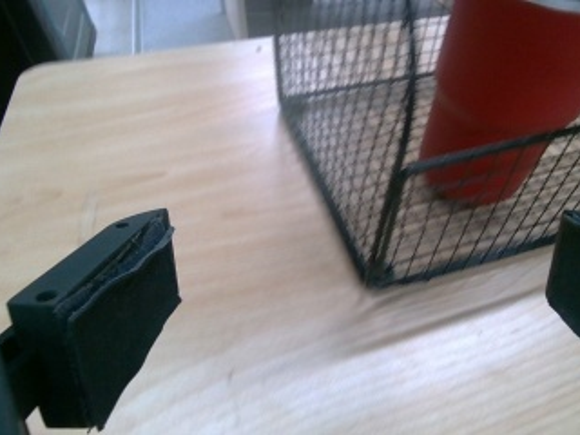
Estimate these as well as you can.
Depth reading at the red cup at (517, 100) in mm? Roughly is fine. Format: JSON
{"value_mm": 181}

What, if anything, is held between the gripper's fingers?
The gripper is not holding anything.

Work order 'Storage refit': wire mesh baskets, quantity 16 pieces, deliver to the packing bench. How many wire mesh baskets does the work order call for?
16 pieces

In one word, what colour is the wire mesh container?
Black

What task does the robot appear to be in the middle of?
Moving a cup into or out of a basket

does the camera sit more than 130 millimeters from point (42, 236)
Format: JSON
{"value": true}

